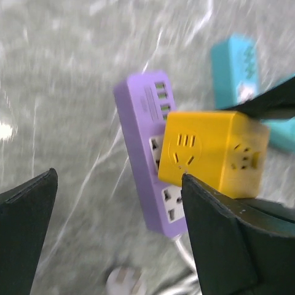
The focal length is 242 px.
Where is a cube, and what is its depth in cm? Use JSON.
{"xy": [212, 150], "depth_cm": 16.1}
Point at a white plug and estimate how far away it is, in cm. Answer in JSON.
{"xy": [126, 282], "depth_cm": 21.5}
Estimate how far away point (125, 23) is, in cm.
25.6
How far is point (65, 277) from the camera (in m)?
0.206
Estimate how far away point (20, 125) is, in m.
0.198
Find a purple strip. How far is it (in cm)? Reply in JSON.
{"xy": [141, 154], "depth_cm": 22.6}
